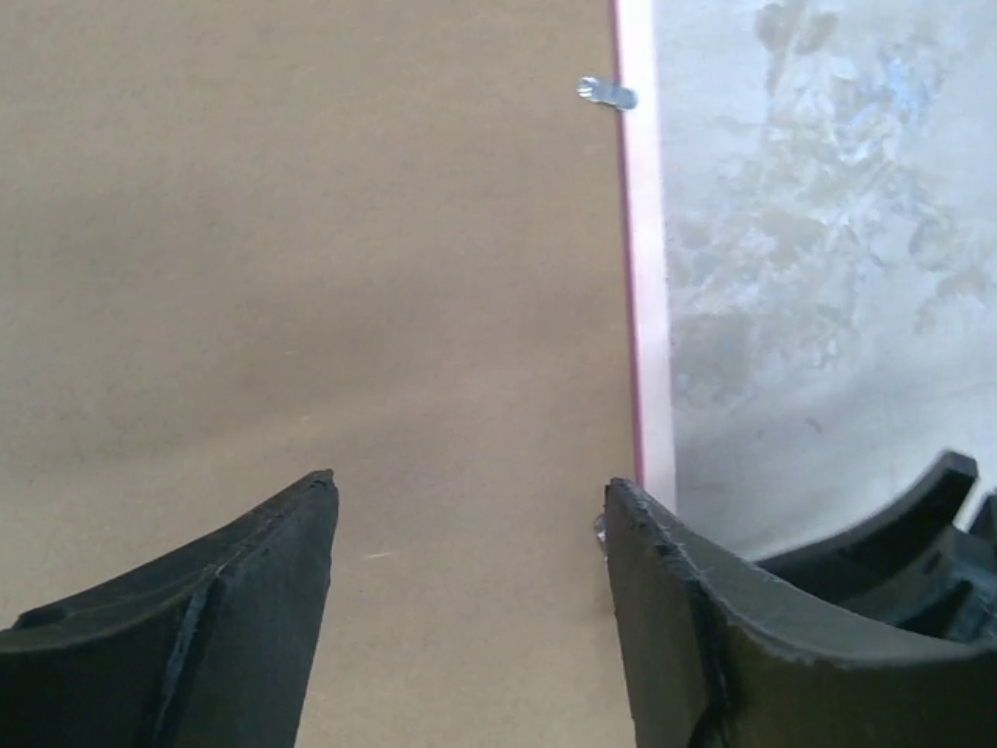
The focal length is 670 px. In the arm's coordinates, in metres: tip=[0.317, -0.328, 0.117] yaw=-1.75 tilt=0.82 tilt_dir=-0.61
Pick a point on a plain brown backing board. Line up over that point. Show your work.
Plain brown backing board: pixel (228, 225)
Going straight down, the gripper lands at: (371, 421)
Error right in the image ≈ -0.044 m
Error up in the image ≈ 0.065 m
Image right, in the arm's axes = (cos(yaw), sin(yaw)) = (cos(-1.75), sin(-1.75)) = (-0.178, -0.984)
Image up, in the arm's axes = (-sin(yaw), cos(yaw)) = (0.984, -0.178)
Move = error right × image right + error up × image up = -0.044 × (-0.178, -0.984) + 0.065 × (0.984, -0.178) = (0.072, 0.032) m
New position = tip + move = (0.317, -0.328) + (0.072, 0.032) = (0.389, -0.296) m
Distance to move = √(0.072² + 0.032²) = 0.079 m
Lined up before the move (within 0.02 m)? 0.079 ≥ 0.02, so no
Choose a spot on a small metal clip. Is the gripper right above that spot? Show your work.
Small metal clip: pixel (600, 92)
Going straight down, the gripper lands at: (371, 421)
Error right in the image ≈ 0.086 m
Error up in the image ≈ 0.120 m
Image right, in the arm's axes = (cos(yaw), sin(yaw)) = (cos(-1.75), sin(-1.75)) = (-0.178, -0.984)
Image up, in the arm's axes = (-sin(yaw), cos(yaw)) = (0.984, -0.178)
Move = error right × image right + error up × image up = 0.086 × (-0.178, -0.984) + 0.120 × (0.984, -0.178) = (0.103, -0.106) m
New position = tip + move = (0.317, -0.328) + (0.103, -0.106) = (0.420, -0.434) m
Distance to move = √(0.103² + (-0.106)²) = 0.148 m
Lined up (within 0.02 m)? 0.148 ≥ 0.02, so no
